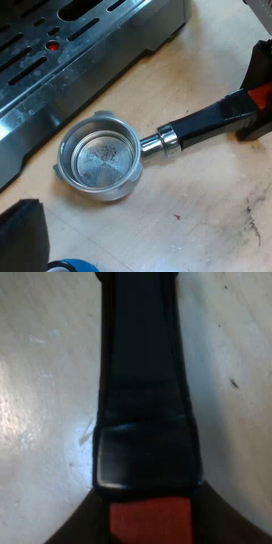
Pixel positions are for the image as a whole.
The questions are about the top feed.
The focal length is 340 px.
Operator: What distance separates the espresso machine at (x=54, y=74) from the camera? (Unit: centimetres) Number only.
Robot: 26.7
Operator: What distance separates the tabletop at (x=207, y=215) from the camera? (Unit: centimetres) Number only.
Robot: 27.3
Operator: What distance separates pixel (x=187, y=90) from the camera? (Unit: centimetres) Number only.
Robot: 34.0
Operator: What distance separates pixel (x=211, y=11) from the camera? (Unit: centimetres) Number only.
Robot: 40.5
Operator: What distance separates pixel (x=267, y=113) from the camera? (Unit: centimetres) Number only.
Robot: 26.3
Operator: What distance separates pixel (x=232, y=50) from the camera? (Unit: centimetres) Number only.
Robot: 37.4
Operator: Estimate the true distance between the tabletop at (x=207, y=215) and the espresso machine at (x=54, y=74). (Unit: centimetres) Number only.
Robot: 16.3
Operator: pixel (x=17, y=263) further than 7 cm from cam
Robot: yes
